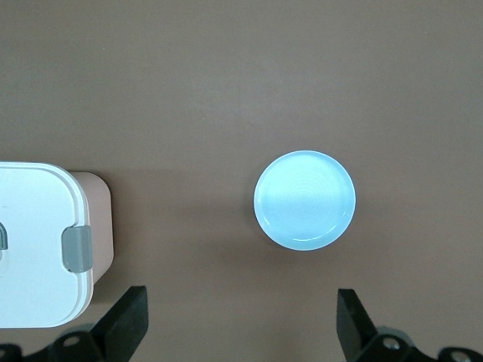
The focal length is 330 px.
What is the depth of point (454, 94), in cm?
58.1
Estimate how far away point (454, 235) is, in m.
0.611
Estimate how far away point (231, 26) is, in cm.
56.3
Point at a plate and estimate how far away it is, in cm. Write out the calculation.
Location: (304, 198)
Opposite edges: (269, 236), (340, 165)
Size in pixels = √((340 − 269)² + (236 − 165)²) = 100 px
Real size ≈ 18.2 cm
Distance from the camera = focal length × real size / size in pixels = 330 × 18.2 / 100 = 60.1 cm
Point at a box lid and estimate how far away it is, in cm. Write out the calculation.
Location: (43, 242)
Opposite edges: (44, 164), (44, 326)
Size in pixels = 326 − 164 = 162 px
Real size ≈ 23.8 cm
Distance from the camera = focal length × real size / size in pixels = 330 × 23.8 / 162 = 48.5 cm
